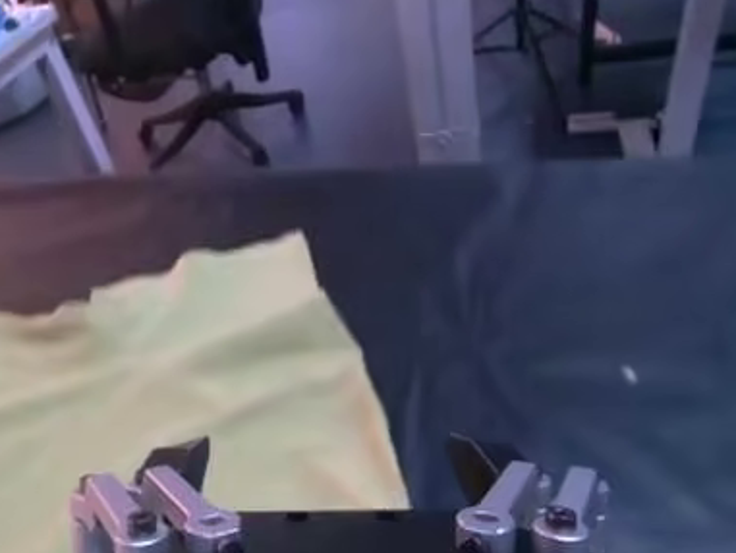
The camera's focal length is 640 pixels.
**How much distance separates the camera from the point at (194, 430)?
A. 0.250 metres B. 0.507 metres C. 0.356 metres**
C

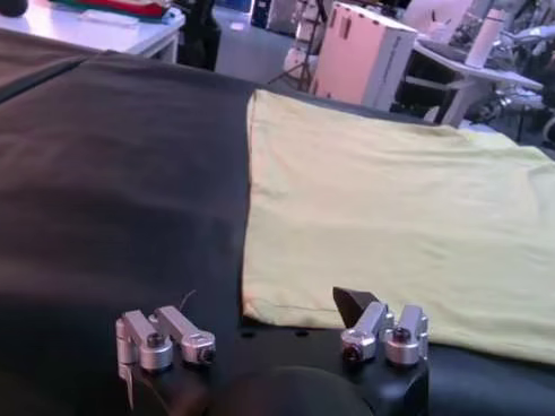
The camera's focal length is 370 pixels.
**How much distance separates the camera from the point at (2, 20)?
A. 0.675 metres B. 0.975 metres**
A

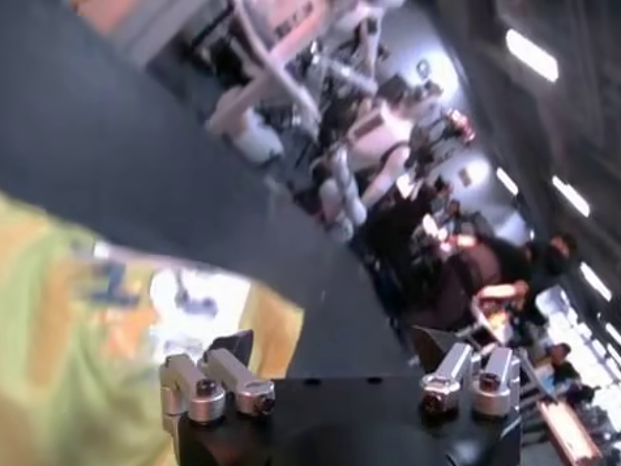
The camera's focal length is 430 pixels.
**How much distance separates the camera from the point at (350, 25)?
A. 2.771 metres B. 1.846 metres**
A

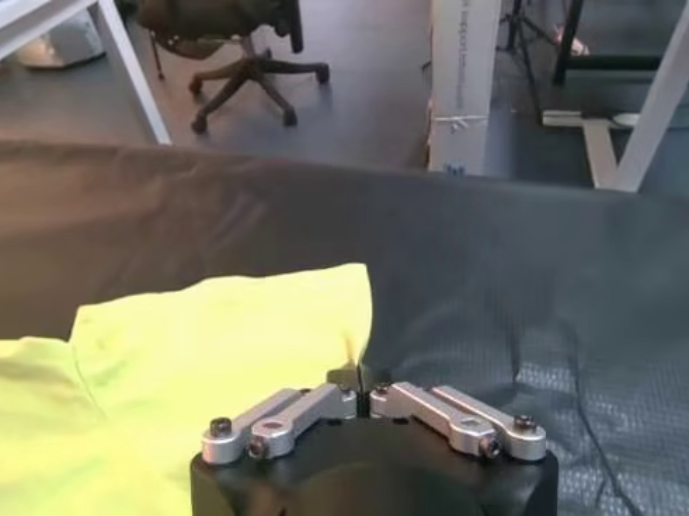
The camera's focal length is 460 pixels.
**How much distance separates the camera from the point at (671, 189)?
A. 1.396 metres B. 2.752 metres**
A

